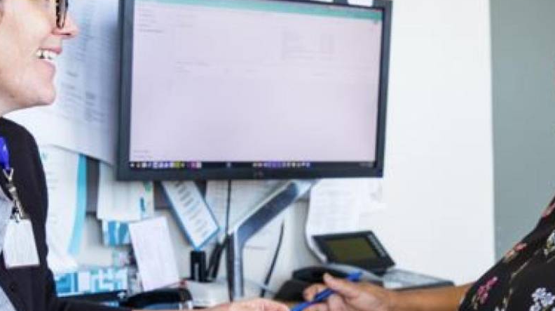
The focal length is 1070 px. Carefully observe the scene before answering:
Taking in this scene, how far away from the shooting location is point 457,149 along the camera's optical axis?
262 centimetres

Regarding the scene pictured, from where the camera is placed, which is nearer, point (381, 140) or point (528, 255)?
point (528, 255)

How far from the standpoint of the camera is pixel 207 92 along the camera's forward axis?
6.74 feet

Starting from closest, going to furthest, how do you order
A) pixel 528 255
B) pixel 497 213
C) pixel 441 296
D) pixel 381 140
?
1. pixel 528 255
2. pixel 441 296
3. pixel 381 140
4. pixel 497 213

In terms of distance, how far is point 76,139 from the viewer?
2058 millimetres

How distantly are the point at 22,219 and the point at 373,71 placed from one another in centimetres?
96

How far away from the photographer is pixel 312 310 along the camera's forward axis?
1.93 metres

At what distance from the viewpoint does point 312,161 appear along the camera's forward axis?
86.9 inches

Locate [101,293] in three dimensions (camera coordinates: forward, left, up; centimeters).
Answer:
(195, 32, -25)

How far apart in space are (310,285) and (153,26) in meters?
0.59

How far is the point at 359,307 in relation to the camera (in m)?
1.90

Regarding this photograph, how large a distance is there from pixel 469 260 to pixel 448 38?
55 centimetres

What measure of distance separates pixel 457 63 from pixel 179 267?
0.88 m

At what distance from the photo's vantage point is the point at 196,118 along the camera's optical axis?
205 cm

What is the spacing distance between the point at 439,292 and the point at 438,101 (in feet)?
2.58

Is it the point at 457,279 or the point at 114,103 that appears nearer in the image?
the point at 114,103

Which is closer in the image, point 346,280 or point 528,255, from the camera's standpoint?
point 528,255

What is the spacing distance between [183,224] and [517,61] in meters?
1.31

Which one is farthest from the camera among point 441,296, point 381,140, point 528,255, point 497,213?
point 497,213

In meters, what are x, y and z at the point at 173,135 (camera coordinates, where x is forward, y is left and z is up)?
(2.03, 0.20, 0.04)

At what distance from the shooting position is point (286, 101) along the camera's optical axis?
215 centimetres

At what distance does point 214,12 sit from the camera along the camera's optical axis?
6.67 feet

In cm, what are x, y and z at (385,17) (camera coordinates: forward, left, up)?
(224, -23, 29)
